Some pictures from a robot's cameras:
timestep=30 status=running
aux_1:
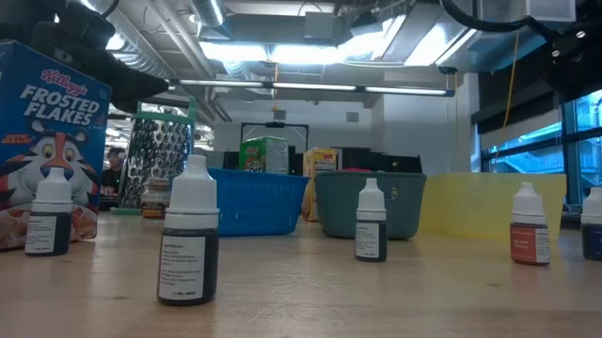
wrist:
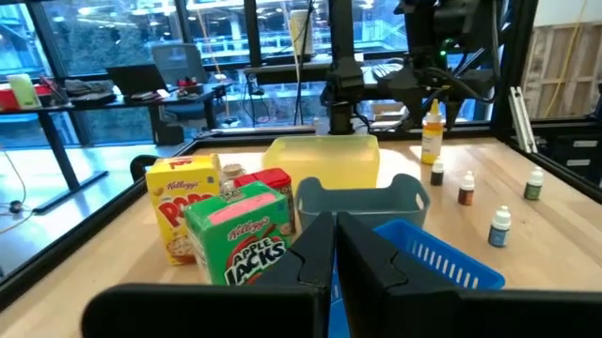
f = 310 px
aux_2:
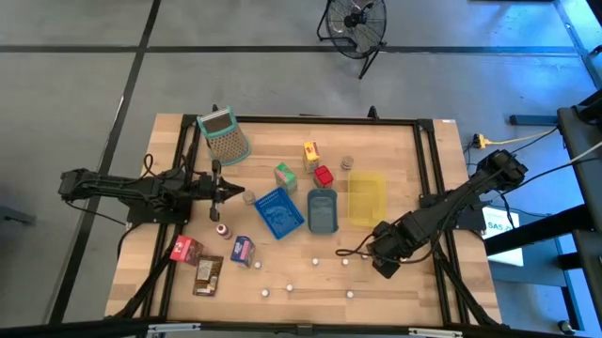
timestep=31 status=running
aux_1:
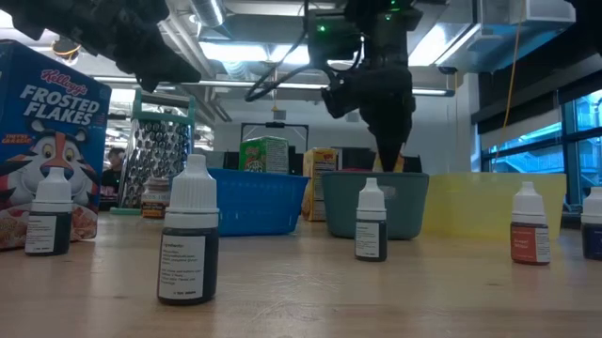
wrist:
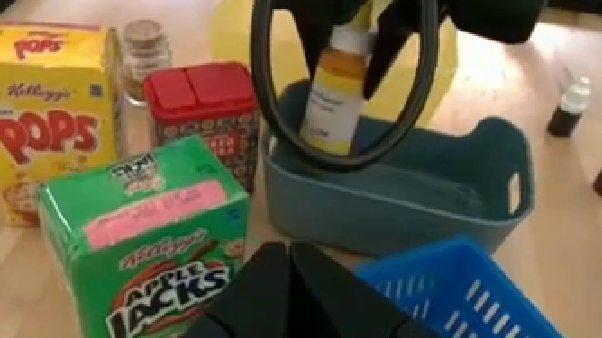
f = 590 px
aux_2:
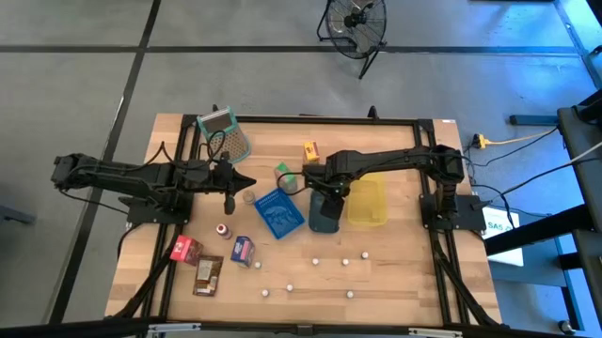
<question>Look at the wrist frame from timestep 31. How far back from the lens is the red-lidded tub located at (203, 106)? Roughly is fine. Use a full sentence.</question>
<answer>The range from the camera to the red-lidded tub located at (203, 106) is 0.3 m.</answer>
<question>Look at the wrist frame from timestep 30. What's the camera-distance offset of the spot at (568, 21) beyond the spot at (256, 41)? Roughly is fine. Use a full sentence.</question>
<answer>The distance from the camera to the spot at (568, 21) exceeds that to the spot at (256, 41) by 1.6 m.</answer>
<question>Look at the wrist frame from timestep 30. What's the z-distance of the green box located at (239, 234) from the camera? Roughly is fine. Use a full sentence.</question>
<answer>The estimated depth of the green box located at (239, 234) from the camera is 0.2 m.</answer>
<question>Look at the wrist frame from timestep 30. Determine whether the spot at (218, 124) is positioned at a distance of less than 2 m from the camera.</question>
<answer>no</answer>
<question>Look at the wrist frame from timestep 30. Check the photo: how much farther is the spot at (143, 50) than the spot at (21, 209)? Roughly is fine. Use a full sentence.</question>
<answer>The depth of the spot at (143, 50) minus the depth of the spot at (21, 209) comes out to 1.0 m.</answer>
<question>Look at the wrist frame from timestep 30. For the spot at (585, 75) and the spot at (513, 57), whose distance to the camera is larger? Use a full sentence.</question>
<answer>Of the two, the spot at (585, 75) and the spot at (513, 57), the farther is the spot at (585, 75).</answer>
